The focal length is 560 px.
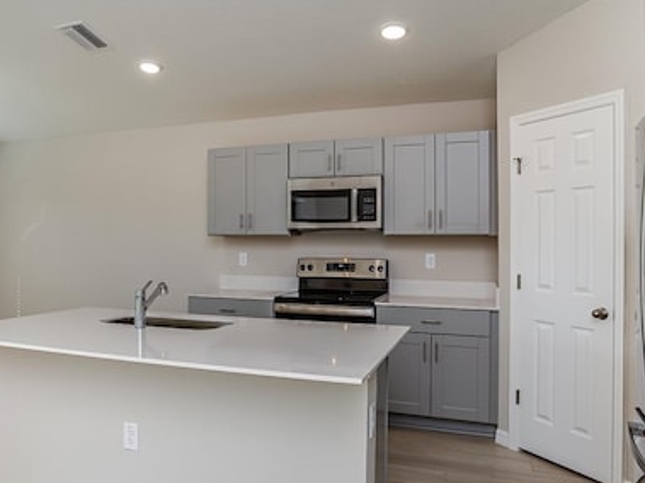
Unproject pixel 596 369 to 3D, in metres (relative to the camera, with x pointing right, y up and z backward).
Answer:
(1.41, -0.67, -3.09)

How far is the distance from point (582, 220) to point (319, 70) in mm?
1884

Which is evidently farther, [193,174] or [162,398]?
[193,174]

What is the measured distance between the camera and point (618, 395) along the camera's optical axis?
2962 millimetres

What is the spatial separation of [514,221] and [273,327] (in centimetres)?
177

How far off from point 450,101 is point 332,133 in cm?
98

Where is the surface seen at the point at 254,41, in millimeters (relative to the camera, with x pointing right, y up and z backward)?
(-420, 1213, -3362)

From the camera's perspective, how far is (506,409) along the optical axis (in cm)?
367

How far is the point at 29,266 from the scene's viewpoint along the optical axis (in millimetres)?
5781

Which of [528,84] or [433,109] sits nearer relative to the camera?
[528,84]

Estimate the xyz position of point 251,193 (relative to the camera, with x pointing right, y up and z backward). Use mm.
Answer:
(-610, 407, -4643)

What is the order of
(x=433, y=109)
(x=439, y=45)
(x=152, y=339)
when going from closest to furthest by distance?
(x=152, y=339), (x=439, y=45), (x=433, y=109)

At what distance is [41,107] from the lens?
182 inches

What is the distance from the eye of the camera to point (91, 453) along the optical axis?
236 centimetres

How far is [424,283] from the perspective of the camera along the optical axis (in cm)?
454

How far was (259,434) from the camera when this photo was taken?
84.1 inches

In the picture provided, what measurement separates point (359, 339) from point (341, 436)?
1.42 ft

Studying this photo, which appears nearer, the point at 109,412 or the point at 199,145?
the point at 109,412

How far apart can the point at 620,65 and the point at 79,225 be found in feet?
15.9

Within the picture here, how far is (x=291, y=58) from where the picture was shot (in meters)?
3.63

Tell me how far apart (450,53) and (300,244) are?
200 cm

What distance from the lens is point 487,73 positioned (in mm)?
3959

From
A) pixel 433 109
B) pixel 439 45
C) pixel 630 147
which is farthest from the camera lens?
pixel 433 109
